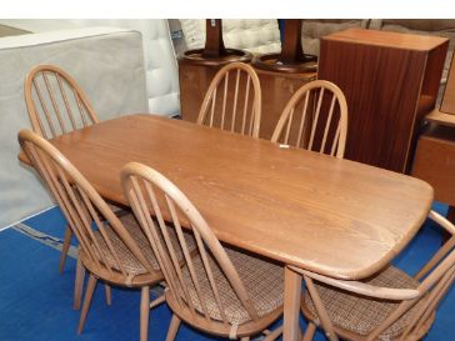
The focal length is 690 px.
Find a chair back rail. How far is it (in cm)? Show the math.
Pixel: (179, 216)
Edges: (129, 164), (251, 319)
Size in pixels = √((251 − 129)² + (319 − 164)²) = 197 px
Real size ≈ 57.9 cm
Depth = focal length × real size ÷ size in pixels = 690 × 57.9 ÷ 197 = 202.8 cm
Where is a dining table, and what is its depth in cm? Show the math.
Pixel: (266, 200)
Edges: (60, 136), (398, 252)
Size in pixels = √((398 − 60)² + (252 − 136)²) = 357 px
Real size ≈ 115.5 cm
Depth = focal length × real size ÷ size in pixels = 690 × 115.5 ÷ 357 = 223.2 cm
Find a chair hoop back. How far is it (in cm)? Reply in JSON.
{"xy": [454, 259], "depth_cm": 187.1}
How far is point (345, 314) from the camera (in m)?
2.15
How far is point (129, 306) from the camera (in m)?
2.88
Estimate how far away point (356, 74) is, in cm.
305.2
